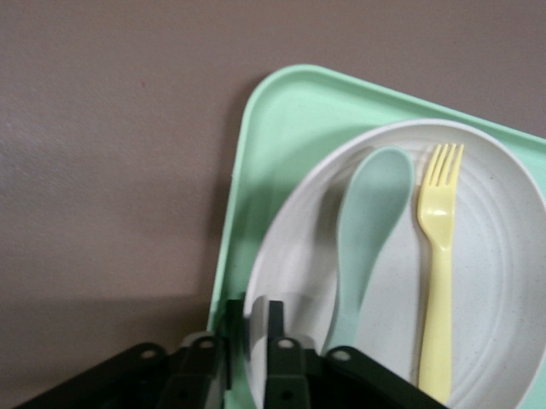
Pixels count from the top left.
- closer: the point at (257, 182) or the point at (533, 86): The point at (257, 182).
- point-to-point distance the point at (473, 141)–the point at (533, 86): 0.103 m.
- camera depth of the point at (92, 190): 0.146 m.
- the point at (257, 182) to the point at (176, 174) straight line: 0.039 m.
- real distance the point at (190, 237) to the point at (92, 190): 0.048 m.
